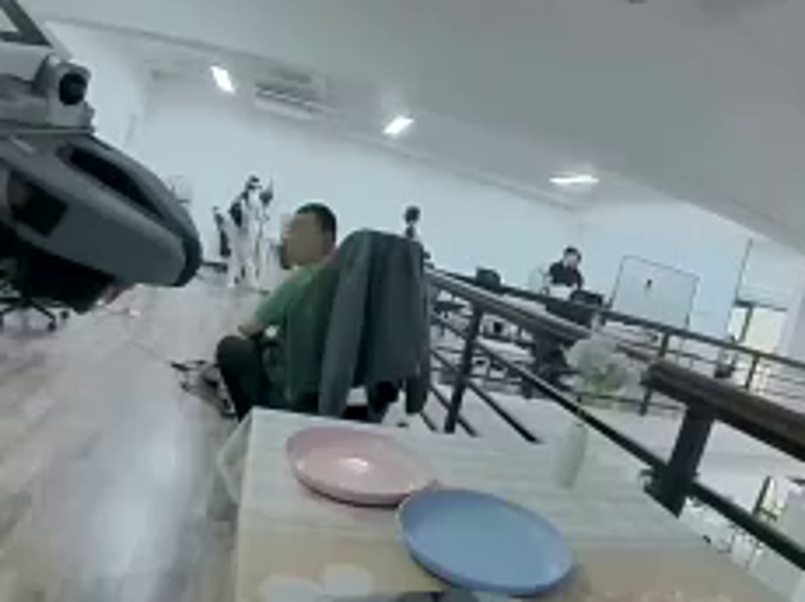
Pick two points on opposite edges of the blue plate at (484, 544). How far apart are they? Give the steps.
Actual size ≈ 24.2 cm
Opposite edges: (400, 529), (573, 558)
Apparent size = sqrt((573 - 400)^2 + (558 - 529)^2) = 175 px
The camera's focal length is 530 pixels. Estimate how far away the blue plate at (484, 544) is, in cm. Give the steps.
Depth = focal length * actual size / apparent size = 530 * 24.2 / 175 = 73.3 cm
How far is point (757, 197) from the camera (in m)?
4.560
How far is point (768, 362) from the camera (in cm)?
504.0
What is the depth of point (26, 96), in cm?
19.5
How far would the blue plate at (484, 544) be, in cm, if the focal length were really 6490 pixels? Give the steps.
Depth = focal length * actual size / apparent size = 6490 * 24.2 / 175 = 897.5 cm
